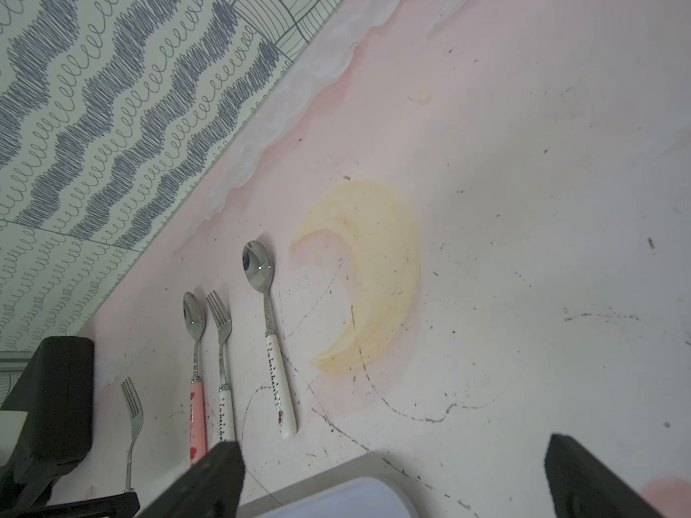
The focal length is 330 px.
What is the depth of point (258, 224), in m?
0.36
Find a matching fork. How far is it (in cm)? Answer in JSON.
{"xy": [218, 309], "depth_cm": 37.0}
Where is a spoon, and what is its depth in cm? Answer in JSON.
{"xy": [258, 264], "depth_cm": 32.5}
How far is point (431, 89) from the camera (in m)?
0.26
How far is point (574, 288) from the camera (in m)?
0.18
